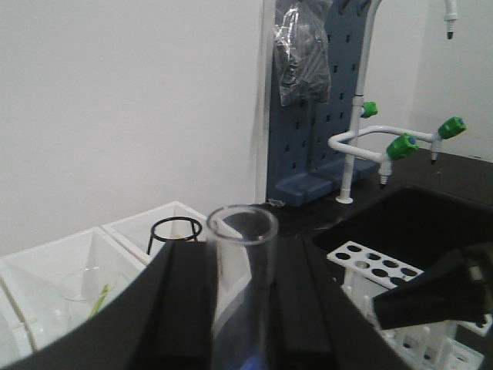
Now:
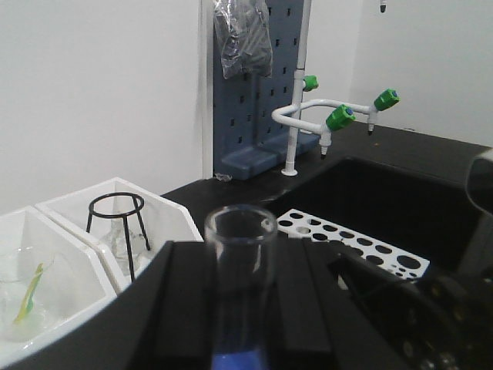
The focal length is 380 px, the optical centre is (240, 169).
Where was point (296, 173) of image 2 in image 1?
[351, 201]
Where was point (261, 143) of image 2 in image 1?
[315, 169]
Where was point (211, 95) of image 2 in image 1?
[267, 121]
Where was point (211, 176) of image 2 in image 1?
[264, 202]
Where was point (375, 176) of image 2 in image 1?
[438, 207]
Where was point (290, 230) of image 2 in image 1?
[348, 264]
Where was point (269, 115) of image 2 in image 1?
[325, 141]
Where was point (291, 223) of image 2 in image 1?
[349, 257]
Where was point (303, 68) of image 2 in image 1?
[362, 94]
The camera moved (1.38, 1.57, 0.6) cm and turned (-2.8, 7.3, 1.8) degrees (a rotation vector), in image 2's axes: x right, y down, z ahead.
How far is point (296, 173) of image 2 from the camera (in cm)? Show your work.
Match in image 1: (351, 201)
Lens distortion: small
With the camera's turn undone = (351, 201) rotated by (2.8, -7.3, -1.8) degrees = (300, 179)
Shift in y = 179 − 173 = 6 px, too small to triangulate
Estimated depth ≈ 103.0 cm
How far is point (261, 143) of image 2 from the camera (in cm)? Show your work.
Match in image 1: (315, 169)
Lens distortion: small
With the camera's turn undone = (315, 169) rotated by (2.8, -7.3, -1.8) degrees = (265, 149)
Shift in y = 149 − 143 = 6 px, too small to triangulate
Estimated depth ≈ 110.9 cm
